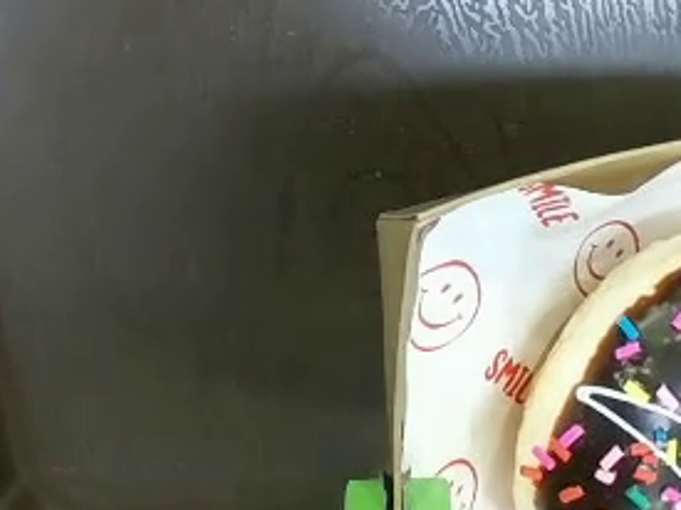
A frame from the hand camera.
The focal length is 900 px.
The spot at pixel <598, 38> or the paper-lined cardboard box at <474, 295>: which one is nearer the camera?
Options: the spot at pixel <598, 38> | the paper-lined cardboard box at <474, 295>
the paper-lined cardboard box at <474, 295>
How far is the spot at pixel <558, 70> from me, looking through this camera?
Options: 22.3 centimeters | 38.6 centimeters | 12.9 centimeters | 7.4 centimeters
22.3 centimeters
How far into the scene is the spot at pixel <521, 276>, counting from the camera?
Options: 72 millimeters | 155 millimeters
155 millimeters
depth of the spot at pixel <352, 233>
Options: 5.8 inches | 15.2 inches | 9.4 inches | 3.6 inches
9.4 inches
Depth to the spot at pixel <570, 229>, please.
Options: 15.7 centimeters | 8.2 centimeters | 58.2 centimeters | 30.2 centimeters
15.7 centimeters
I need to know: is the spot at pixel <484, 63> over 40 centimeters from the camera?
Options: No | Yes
No
